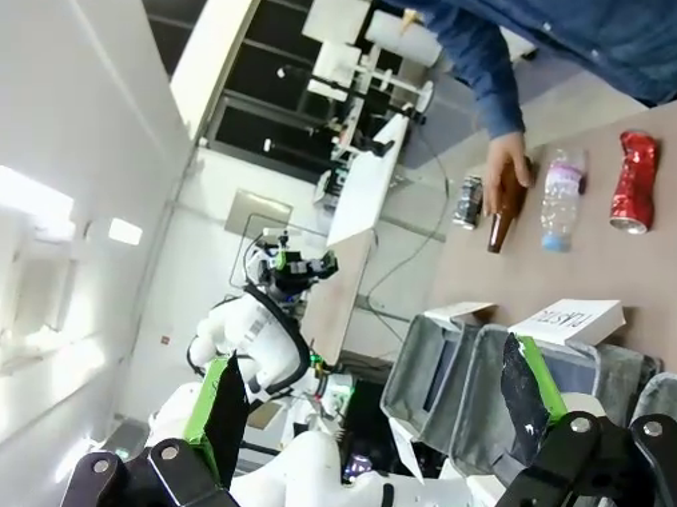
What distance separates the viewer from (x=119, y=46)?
277.2cm

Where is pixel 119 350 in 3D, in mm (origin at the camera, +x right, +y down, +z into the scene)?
(-2344, 1037, 4813)

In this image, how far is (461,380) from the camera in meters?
0.742

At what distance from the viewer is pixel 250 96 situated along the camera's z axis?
16.501ft

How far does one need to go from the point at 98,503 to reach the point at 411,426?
845mm

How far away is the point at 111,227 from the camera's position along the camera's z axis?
3740 mm

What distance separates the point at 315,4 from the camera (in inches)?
175.33

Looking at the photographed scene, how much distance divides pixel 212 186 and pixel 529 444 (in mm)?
5512

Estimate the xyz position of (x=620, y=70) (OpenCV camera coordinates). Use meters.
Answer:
(0.437, -0.285, 0.635)

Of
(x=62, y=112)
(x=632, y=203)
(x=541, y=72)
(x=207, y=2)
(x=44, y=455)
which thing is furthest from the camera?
(x=207, y=2)

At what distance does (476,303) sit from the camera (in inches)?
35.03

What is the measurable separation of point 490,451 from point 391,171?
5.165ft

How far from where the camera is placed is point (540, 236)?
2.583ft

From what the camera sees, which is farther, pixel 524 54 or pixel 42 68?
pixel 524 54

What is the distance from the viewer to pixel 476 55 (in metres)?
0.799

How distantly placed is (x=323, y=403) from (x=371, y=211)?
2.883 feet

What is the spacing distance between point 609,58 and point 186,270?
17.307 feet

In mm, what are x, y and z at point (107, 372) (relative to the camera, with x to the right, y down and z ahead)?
(-2374, 1228, 4543)

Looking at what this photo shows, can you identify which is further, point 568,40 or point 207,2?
point 207,2

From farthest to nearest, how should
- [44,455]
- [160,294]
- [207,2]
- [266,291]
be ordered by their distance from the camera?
[160,294]
[207,2]
[44,455]
[266,291]

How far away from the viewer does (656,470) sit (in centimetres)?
7.9

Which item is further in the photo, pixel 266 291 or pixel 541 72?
pixel 541 72

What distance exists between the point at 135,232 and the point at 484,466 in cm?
434.8
